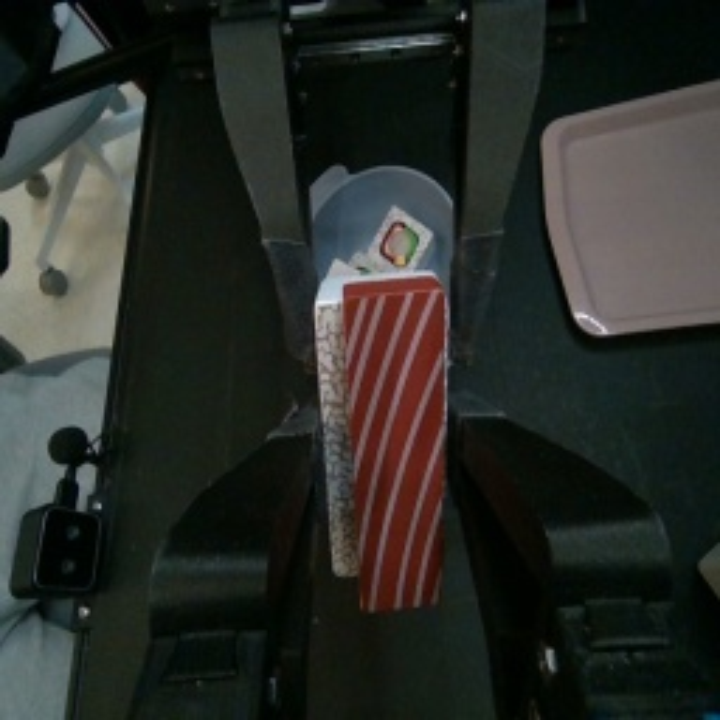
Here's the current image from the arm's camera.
- less depth (point x=285, y=487 vs point x=682, y=566): Point x=285, y=487.
- point x=240, y=496 camera distance: 9 cm.
- range to point x=589, y=645: 7 cm.
- range point x=240, y=496 to point x=682, y=566: 29 cm.
- point x=572, y=535 camera distance: 7 cm.
